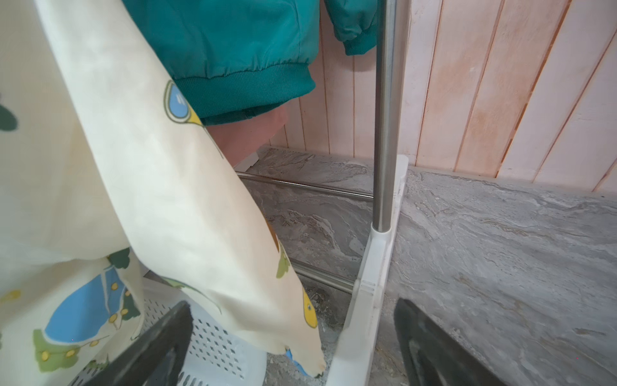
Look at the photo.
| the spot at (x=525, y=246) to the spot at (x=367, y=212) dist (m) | 0.205 |
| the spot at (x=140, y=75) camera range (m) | 0.089 |
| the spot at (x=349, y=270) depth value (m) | 0.311 |
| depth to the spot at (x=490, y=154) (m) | 0.384 |
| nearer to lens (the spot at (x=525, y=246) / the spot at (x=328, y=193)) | spot at (x=525, y=246) |
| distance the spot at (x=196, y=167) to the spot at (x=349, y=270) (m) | 0.272 |
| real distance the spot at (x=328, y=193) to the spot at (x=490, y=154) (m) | 0.295 |
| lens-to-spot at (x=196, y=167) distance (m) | 0.100 |
